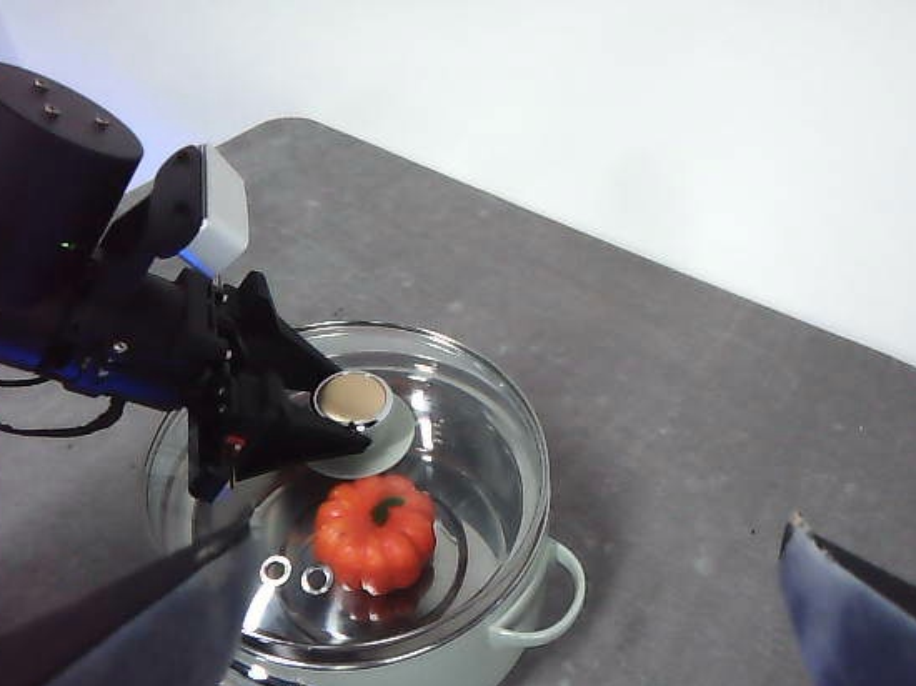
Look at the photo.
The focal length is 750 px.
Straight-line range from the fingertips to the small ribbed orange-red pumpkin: 363 mm.
